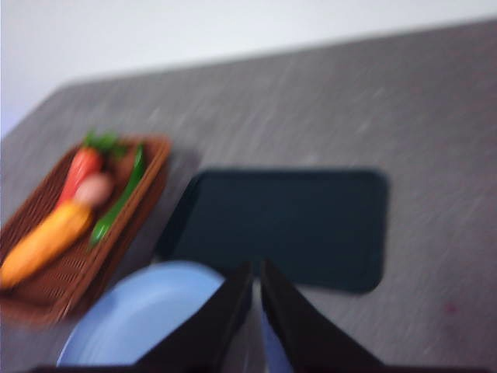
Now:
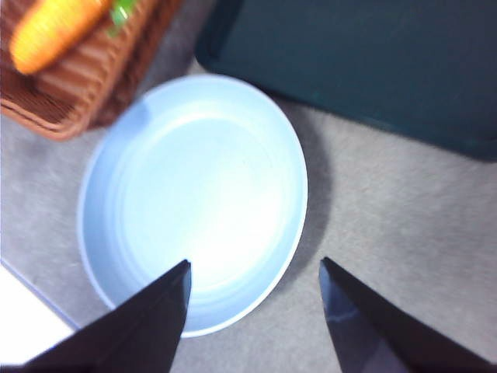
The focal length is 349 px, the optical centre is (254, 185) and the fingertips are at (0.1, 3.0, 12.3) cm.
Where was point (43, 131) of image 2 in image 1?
[21, 326]
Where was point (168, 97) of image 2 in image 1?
[133, 285]
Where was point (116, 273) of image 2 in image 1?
out of view
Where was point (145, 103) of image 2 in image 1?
[114, 293]
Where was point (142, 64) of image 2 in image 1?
[112, 265]
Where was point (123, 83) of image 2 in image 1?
[97, 280]
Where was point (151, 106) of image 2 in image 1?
[119, 294]
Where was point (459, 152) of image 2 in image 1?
[340, 293]
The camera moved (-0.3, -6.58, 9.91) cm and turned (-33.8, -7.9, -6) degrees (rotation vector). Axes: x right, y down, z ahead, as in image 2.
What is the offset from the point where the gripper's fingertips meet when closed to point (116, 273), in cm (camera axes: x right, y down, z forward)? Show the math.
Same point in image 1: out of view, so can't triangulate
Depth: about 29.6 cm
Right of the camera = (x - centre x) * depth / focal length = (116 - 254) * 29.6 / 349 = -11.7 cm
Down from the camera = (y - centre y) * depth / focal length = (273 - 185) * 29.6 / 349 = 7.5 cm
From the fingertips = (right, down, depth) - fingertips = (-11.7, 7.5, 29.6) - (0.1, 3.0, 12.3) = (-11.8, 4.5, 17.3) cm
If I closed now, would that point be between the fingertips? no
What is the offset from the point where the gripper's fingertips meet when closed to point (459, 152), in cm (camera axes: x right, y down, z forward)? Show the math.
Same point in image 1: (340, 293)
Lens distortion: small
Without the rotation = (340, 293) rotated by (33.8, 7.9, 6) degrees = (392, 93)
Shift in x = 392 - 459 = -67 px
Pixels from centre = 392 - 254 = 138 px
Depth = (focal length * move right - pixels from centre * move ahead) / shift = (349 * (-0.3) - 138 * 9.91) / (-67) = (-104.7 - 1367.58) / (-67) = -1472.28 / (-67) = 22.0 cm
Right of the camera: about 12.7 cm
Down from the camera: about -2.1 cm
From the fingertips = (right, down, depth) - fingertips = (12.7, -2.1, 22.0) - (0.1, 3.0, 12.3) = (12.6, -5.1, 9.7) cm
If I closed now, would that point be between the fingertips? no
